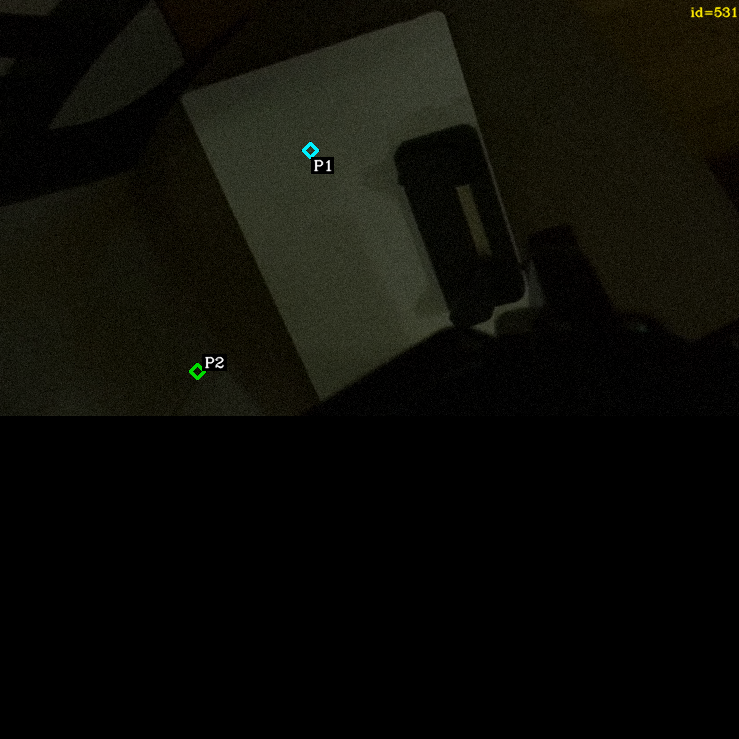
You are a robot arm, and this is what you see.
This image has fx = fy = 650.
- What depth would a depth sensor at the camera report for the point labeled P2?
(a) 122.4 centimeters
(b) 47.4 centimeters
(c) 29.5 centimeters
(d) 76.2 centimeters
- (d)
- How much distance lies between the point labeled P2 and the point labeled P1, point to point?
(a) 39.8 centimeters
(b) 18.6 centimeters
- (a)
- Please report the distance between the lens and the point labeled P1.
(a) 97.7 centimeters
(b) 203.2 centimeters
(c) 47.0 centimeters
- (c)
